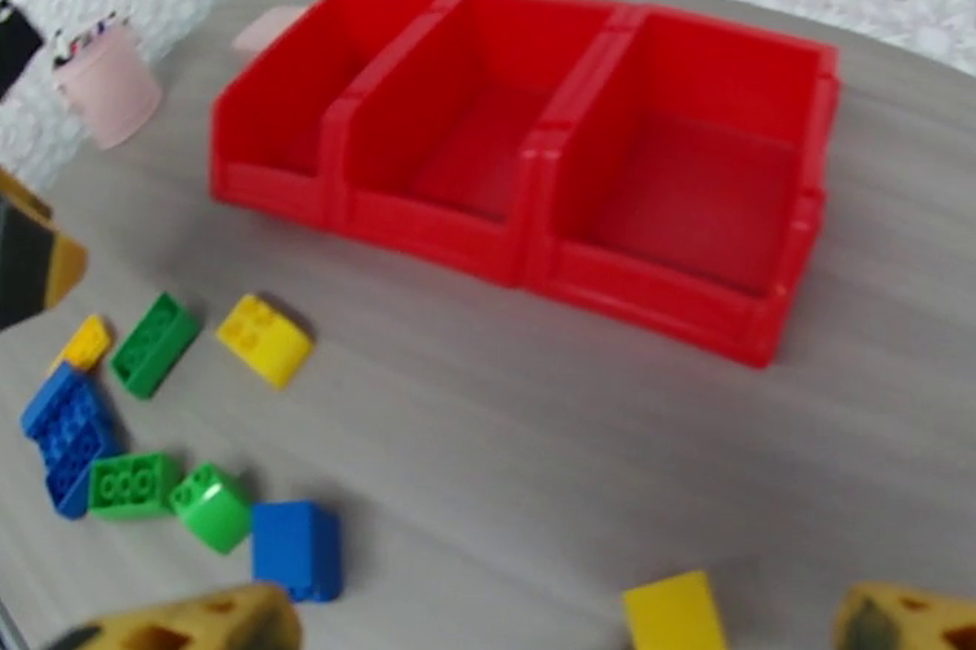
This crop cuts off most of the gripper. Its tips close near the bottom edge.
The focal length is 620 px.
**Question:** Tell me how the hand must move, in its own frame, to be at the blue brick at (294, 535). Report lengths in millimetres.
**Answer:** The fingertips will meet the blue brick at (294, 535) after a gripper-frame move of 123 millimetres left, 104 millimetres down and 109 millimetres forward.

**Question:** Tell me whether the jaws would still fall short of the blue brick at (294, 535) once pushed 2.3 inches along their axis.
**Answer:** Yes.

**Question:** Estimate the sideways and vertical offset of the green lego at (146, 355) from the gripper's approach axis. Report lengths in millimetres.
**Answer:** The sideways and vertical offset from the gripper's axis to the green lego at (146, 355) is 263 millimetres left and 73 millimetres down.

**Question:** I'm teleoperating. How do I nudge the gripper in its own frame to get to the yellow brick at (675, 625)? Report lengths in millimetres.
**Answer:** You'd move 35 millimetres right, 108 millimetres down and 74 millimetres forward.

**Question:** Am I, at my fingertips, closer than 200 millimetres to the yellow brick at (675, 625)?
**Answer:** Yes.

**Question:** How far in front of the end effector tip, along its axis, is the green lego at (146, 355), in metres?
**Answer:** Close to 0.206 metres.

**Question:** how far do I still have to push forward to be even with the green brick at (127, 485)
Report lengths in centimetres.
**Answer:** Something like 13.8 centimetres.

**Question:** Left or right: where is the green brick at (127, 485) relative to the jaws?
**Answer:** Confirmed: left.

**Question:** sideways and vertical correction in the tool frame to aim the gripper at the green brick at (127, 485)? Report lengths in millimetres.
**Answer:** The in-plane displacement from the gripper axis to the green brick at (127, 485) amounts to 256 millimetres left and 119 millimetres down.

